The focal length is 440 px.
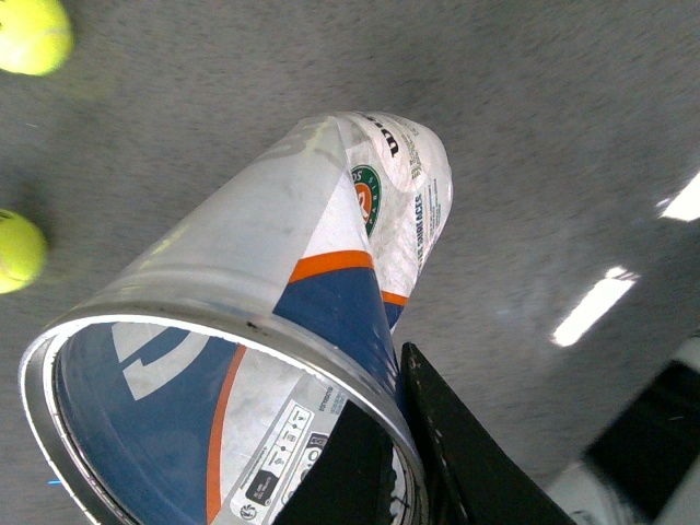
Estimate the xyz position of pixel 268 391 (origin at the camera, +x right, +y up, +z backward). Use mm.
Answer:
(-23, -35, -124)

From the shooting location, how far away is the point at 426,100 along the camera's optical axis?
34.2cm

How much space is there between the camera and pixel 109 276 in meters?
0.362

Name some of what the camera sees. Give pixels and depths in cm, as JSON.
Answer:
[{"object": "can", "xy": [328, 242], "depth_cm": 8.6}]

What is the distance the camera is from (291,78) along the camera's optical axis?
0.347 m

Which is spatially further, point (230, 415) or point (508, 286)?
point (508, 286)

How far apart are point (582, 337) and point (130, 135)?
405mm

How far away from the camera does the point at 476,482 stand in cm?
6.1

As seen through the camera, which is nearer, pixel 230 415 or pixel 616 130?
pixel 230 415

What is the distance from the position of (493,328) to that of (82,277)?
0.344m

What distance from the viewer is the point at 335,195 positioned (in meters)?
0.102

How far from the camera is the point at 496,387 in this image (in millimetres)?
358

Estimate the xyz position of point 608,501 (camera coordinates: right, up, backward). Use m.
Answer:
(0.214, -0.192, -0.357)

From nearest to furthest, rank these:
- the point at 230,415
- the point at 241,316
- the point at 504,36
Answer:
the point at 241,316, the point at 230,415, the point at 504,36

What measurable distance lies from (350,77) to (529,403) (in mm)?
301

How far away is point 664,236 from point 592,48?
0.521 ft

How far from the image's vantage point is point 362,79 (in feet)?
1.128

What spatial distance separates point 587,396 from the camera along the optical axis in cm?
35.5
